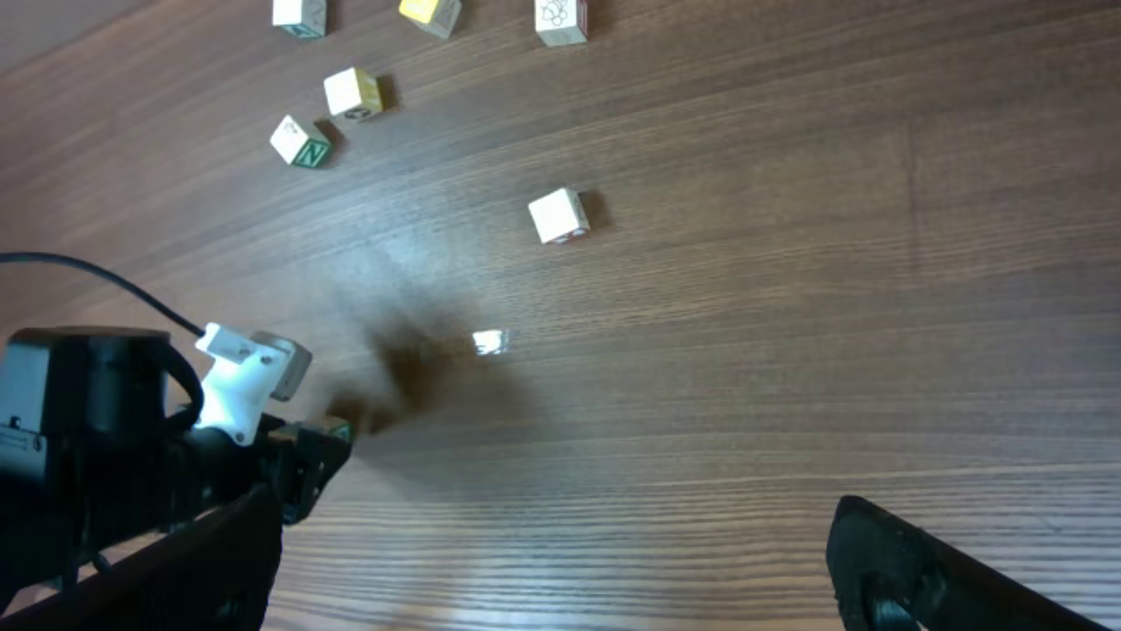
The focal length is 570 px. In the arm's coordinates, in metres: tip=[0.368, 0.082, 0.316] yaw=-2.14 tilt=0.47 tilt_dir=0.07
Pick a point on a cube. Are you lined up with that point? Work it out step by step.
Cube: at (557, 209)
Spot straight below the gripper: (690, 339)
Gap right in the picture: about -0.092 m
Gap up in the picture: about 0.092 m
Picture right, in the arm's axes = (cos(yaw), sin(yaw)) = (cos(-2.14), sin(-2.14)) = (-0.539, -0.842)
Picture up, in the arm's axes = (-sin(yaw), cos(yaw)) = (0.842, -0.539)
Move = gap right * picture right + gap up * picture up = -0.092 * (-0.539, -0.842) + 0.092 * (0.842, -0.539) = (0.127, 0.028) m
Goal = tip + move = (0.368, 0.082) + (0.127, 0.028) = (0.495, 0.110) m
Distance to move = sqrt(0.127^2 + 0.028^2) = 0.130 m
Lined up (within 0.02 m)? 0.130 >= 0.02, so no
